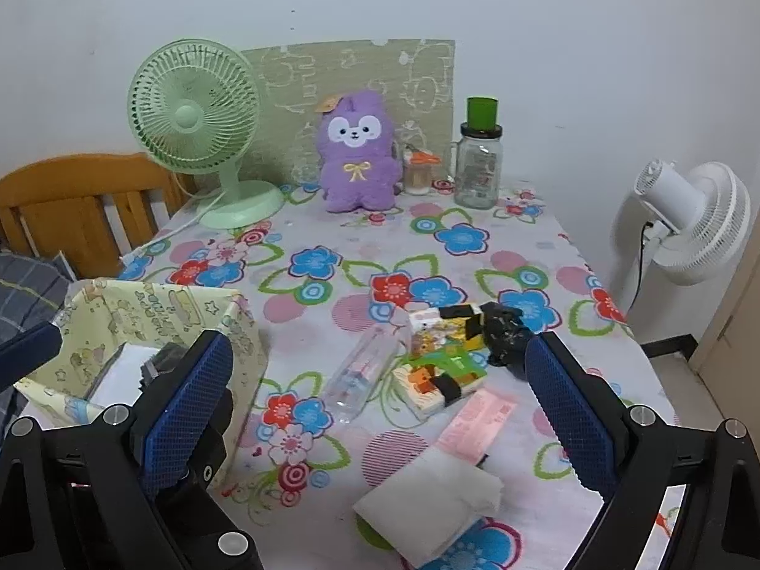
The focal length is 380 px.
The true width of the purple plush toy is 127 millimetres.
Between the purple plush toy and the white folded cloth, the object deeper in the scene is the purple plush toy.
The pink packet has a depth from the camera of 280 millimetres.
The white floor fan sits 592 millimetres from the camera.
